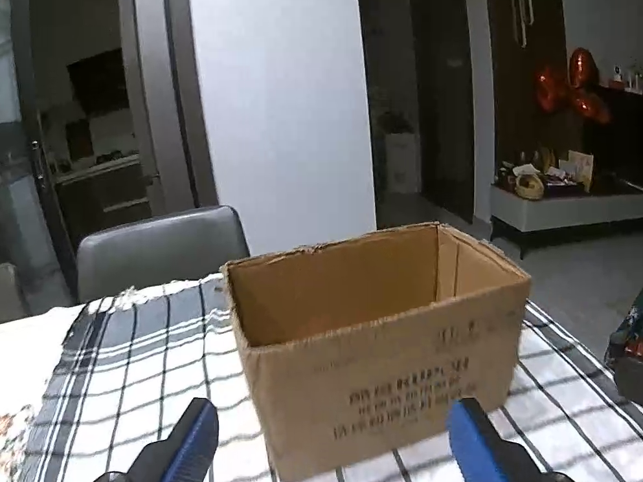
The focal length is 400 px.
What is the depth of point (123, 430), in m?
0.387
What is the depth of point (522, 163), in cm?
235.7
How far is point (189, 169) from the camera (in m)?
1.368
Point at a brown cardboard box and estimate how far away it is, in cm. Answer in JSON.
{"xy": [361, 338], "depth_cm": 26.3}
